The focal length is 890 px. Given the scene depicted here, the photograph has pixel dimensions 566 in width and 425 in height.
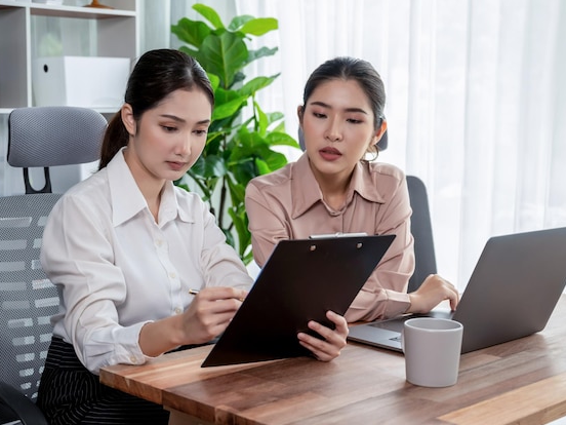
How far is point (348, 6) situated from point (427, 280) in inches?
80.7

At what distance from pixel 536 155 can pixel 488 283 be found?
1665 mm

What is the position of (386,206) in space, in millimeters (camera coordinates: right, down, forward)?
(250, -14, 2166)

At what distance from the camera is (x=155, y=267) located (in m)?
1.84

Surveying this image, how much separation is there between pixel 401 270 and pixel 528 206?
3.80 ft

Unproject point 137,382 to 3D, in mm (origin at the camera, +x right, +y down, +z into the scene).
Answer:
(-227, 265, 1396)

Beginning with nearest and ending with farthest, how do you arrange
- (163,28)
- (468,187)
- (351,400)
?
(351,400) < (468,187) < (163,28)

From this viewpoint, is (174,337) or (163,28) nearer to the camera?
(174,337)

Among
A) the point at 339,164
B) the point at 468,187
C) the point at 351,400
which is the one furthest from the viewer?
the point at 468,187

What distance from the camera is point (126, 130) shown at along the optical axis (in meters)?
2.01

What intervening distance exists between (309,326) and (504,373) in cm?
33

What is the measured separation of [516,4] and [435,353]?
204 centimetres

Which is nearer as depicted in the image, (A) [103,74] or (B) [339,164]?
(B) [339,164]

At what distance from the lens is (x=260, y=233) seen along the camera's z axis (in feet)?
6.65

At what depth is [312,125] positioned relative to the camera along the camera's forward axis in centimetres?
207

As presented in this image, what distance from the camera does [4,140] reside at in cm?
378

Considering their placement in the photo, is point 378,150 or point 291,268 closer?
point 291,268

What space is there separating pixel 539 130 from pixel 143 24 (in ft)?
7.15

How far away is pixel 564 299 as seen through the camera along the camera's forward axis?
208cm

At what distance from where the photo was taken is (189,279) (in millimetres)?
1916

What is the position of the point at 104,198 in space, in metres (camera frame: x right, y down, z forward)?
(-0.36, -0.03, 1.80)

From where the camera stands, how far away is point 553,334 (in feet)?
5.71

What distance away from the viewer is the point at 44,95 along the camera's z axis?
3625 millimetres
